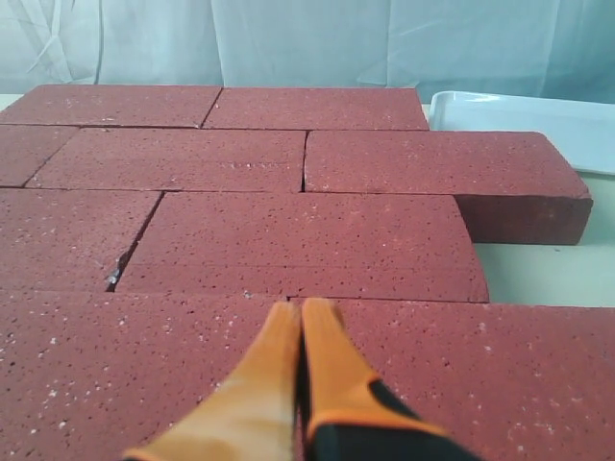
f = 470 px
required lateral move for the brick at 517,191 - right
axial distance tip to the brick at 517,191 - 10.6 inches
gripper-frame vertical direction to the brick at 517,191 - down
